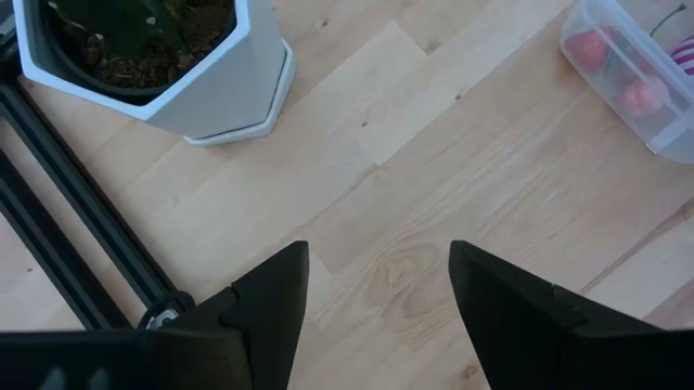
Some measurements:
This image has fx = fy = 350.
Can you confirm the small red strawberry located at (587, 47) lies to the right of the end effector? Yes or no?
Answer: Yes.
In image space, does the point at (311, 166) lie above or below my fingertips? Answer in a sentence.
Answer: The point at (311, 166) appears above the fingertips in the photo.
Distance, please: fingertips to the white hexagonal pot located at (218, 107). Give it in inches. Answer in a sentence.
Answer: The white hexagonal pot located at (218, 107) is located 6.9 inches from the end effector's fingertips.
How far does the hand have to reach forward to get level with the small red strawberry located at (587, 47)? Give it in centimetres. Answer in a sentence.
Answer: Measured along the approach axis, the fingertips are short of the small red strawberry located at (587, 47) by 18.9 centimetres.
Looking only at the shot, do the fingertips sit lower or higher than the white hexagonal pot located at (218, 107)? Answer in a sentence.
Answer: In the shot, the fingertips appear lower than the white hexagonal pot located at (218, 107).
